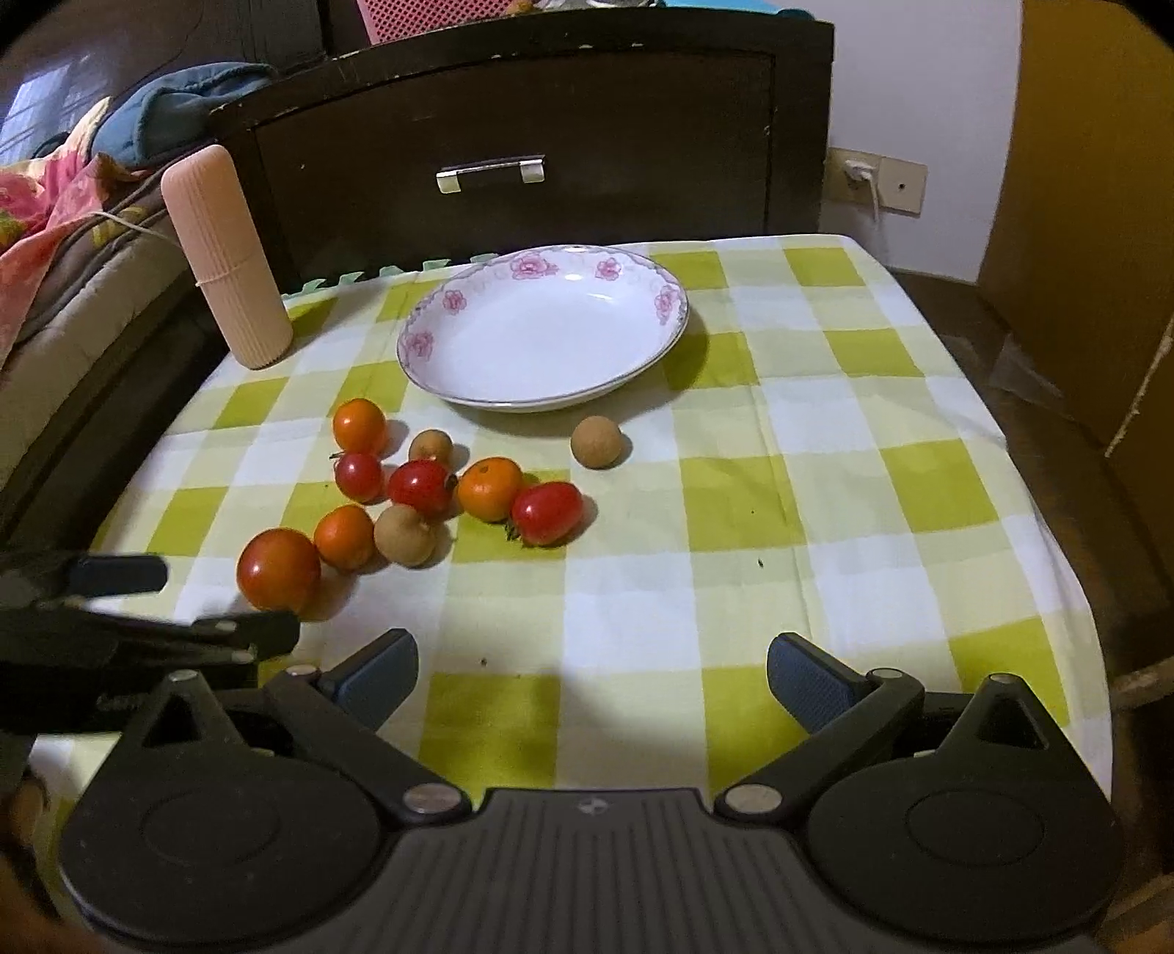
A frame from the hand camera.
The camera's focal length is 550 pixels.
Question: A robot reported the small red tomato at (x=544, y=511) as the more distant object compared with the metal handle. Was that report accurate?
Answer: no

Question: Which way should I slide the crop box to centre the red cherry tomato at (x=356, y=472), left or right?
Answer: left

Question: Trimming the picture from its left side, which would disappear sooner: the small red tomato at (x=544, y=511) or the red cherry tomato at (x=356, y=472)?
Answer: the red cherry tomato

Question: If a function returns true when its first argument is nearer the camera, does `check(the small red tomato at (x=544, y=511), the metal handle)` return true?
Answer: yes

